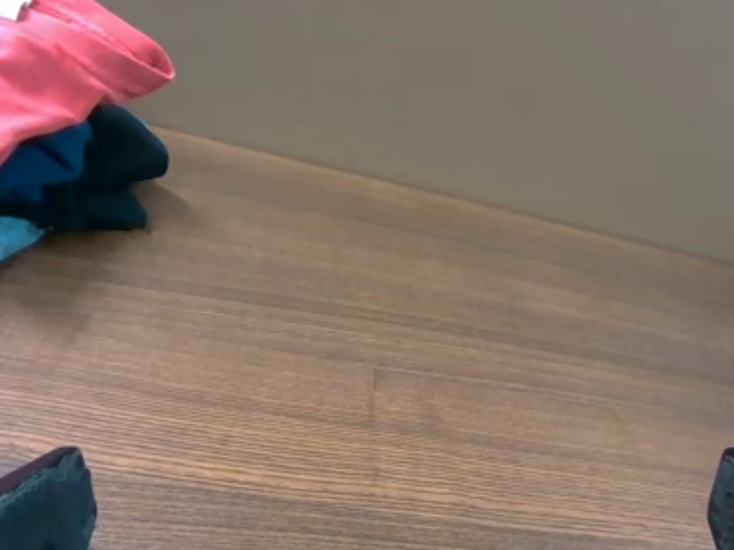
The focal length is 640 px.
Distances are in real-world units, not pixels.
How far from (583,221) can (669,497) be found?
35.4 centimetres

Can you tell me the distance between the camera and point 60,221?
0.404 metres

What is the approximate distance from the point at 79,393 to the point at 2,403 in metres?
0.032

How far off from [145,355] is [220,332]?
0.150 feet

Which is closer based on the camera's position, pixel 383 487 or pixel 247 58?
pixel 383 487

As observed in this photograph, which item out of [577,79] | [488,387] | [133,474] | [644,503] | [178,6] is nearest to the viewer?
[133,474]

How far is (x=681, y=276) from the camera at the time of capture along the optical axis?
62.8cm

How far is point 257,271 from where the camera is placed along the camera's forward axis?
0.442m

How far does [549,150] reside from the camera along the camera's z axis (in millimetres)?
611

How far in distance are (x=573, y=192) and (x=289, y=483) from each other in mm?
452

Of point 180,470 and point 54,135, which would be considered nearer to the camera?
point 180,470

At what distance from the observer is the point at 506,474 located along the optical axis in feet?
1.131

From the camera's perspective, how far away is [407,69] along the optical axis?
1.847 ft

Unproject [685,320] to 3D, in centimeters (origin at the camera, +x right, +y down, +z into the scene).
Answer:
(28.3, 4.0, 55.2)

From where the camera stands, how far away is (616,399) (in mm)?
429

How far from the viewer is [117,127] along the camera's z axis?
43.8cm

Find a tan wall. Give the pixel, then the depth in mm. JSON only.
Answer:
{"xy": [604, 56], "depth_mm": 558}

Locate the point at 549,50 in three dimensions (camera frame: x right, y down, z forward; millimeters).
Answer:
(163, -200, 554)
